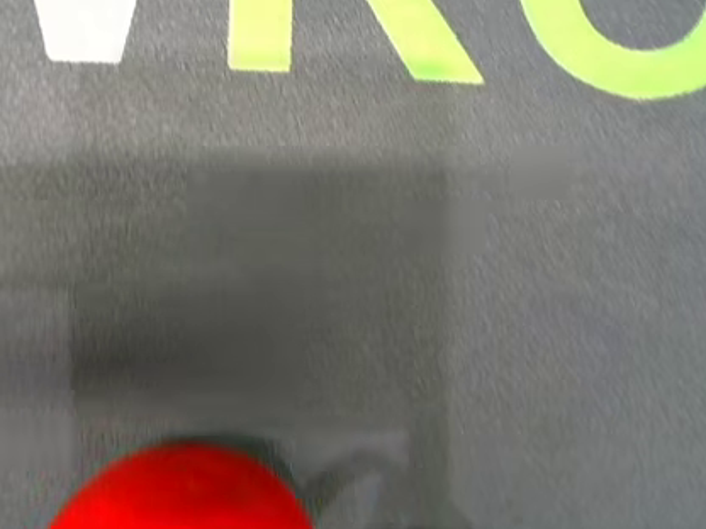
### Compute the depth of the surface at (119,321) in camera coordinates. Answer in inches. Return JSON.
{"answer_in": 3.1}

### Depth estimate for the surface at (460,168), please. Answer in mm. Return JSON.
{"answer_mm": 90}

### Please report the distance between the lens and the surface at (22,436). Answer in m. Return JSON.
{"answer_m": 0.077}

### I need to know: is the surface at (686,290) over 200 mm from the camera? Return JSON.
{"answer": false}

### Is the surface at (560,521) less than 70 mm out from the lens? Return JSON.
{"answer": false}

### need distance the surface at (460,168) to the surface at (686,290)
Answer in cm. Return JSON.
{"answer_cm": 4.0}

